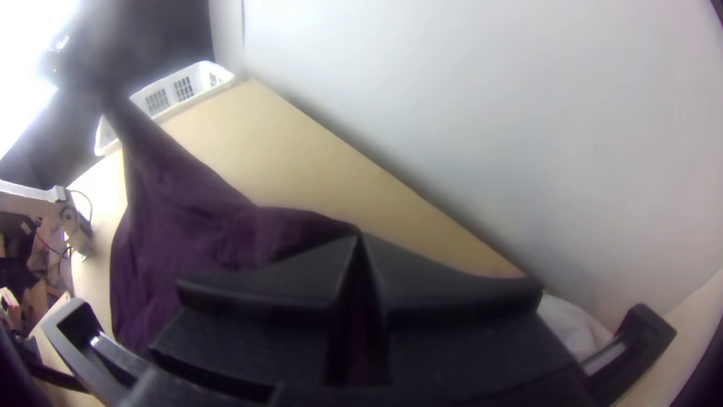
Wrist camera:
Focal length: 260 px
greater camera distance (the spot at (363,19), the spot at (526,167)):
the spot at (363,19)
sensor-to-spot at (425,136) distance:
0.585 m
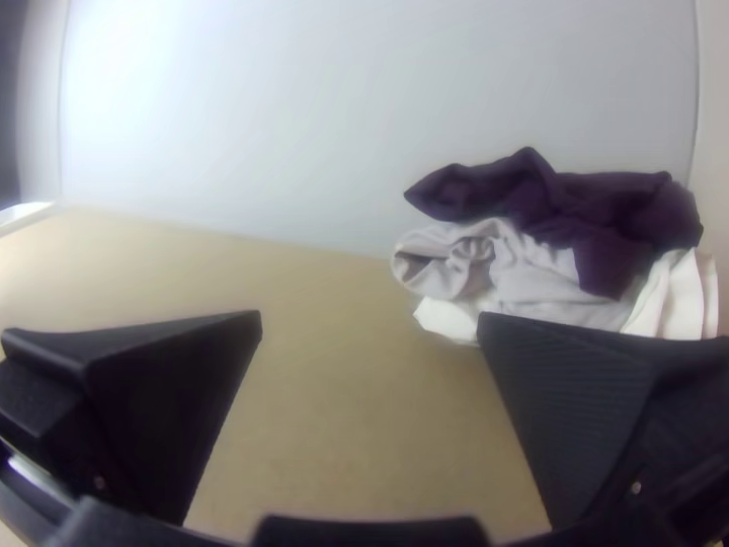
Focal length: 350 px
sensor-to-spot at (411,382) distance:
0.314 m
